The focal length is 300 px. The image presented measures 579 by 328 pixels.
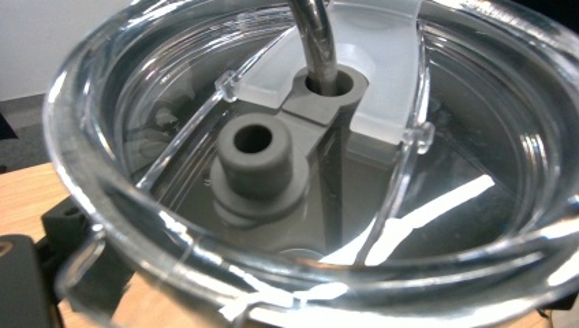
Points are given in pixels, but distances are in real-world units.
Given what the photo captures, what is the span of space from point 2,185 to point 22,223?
0.259 ft

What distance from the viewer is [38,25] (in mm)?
1261

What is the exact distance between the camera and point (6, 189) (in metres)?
0.36

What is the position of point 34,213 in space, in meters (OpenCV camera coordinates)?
(-0.291, 0.057, 0.336)

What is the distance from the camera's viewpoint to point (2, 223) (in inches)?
12.86

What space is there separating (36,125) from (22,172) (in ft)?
4.36

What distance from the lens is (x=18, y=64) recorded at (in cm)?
132.1

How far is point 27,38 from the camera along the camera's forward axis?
1274mm

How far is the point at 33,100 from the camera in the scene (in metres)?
1.44

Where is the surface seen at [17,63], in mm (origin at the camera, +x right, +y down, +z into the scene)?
(-1216, -449, 1315)

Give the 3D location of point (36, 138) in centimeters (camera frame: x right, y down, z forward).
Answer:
(-113.2, -11.4, 131.2)

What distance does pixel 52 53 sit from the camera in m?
1.35

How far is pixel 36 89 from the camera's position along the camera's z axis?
1.42 m

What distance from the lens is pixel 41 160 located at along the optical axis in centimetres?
122.1
